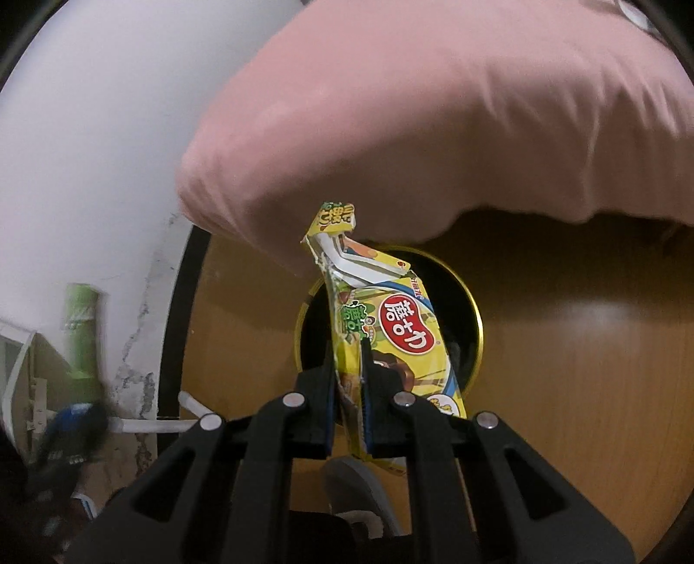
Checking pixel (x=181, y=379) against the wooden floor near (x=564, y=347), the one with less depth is the wooden floor near (x=564, y=347).
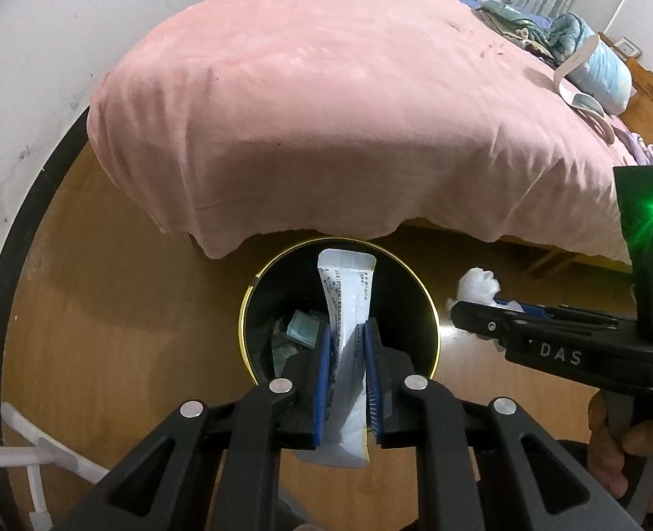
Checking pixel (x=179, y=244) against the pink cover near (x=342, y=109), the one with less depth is the pink cover near (x=342, y=109).
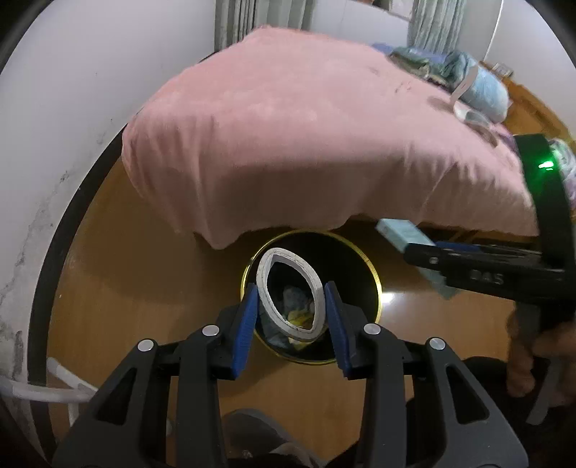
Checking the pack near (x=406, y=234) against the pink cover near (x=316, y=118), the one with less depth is the pack.
